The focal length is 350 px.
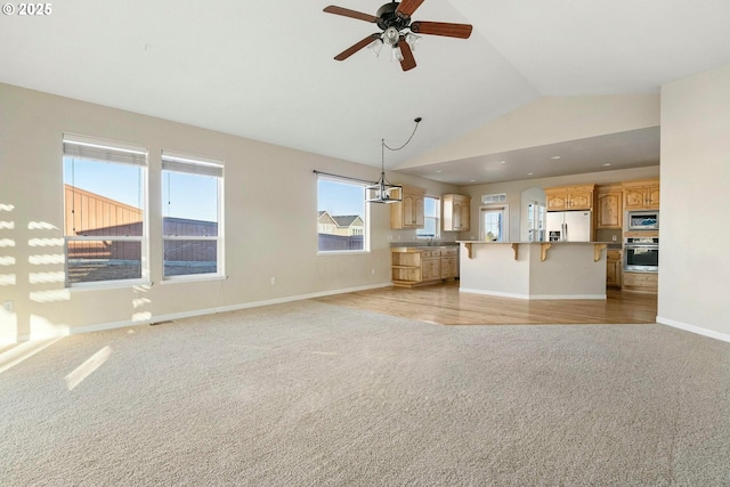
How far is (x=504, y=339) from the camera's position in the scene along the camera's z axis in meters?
3.96

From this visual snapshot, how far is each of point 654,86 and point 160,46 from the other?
19.9ft

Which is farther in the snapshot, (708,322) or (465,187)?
(465,187)

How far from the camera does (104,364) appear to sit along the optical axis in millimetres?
3160

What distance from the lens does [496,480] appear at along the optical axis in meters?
1.67

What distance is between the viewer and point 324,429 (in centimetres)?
212

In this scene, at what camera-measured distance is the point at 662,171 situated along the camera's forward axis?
465cm

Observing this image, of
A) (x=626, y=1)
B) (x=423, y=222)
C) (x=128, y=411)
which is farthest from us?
(x=423, y=222)

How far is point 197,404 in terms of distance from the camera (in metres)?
2.43

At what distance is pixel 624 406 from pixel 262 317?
13.4 ft

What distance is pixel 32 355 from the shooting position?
340cm

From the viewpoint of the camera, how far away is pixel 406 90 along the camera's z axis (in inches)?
204

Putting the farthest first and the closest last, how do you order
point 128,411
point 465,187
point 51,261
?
point 465,187
point 51,261
point 128,411

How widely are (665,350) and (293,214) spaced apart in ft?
17.5

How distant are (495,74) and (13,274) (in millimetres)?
6398

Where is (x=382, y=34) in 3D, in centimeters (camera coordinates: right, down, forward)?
(13, -158, 269)

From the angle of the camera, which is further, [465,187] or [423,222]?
[465,187]

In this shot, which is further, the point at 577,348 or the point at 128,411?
the point at 577,348

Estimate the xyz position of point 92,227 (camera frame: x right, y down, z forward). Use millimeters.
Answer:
(-3320, -195, 4328)

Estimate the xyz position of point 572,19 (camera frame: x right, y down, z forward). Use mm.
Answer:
(2144, -2315, 3672)

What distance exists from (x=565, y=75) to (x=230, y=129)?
16.0 feet

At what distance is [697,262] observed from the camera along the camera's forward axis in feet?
14.0

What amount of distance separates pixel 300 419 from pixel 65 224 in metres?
3.83
